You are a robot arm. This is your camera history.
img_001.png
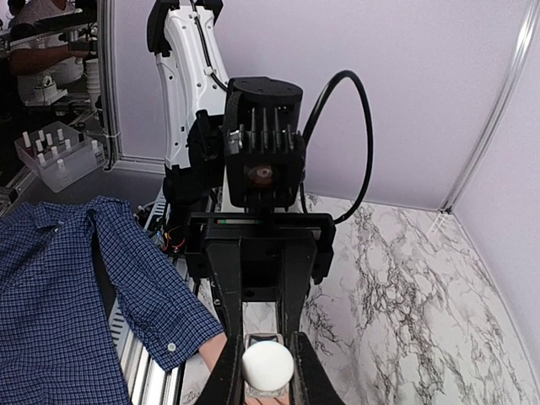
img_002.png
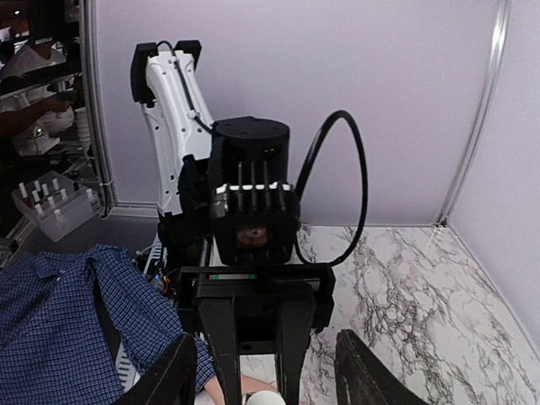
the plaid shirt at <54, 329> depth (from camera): 36 cm.
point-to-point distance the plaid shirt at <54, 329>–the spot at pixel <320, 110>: 71 cm.
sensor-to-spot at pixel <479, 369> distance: 38 cm.
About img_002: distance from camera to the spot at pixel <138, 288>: 46 cm.
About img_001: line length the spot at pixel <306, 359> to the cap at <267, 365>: 1 cm.
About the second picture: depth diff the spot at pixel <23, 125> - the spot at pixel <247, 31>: 37 cm.
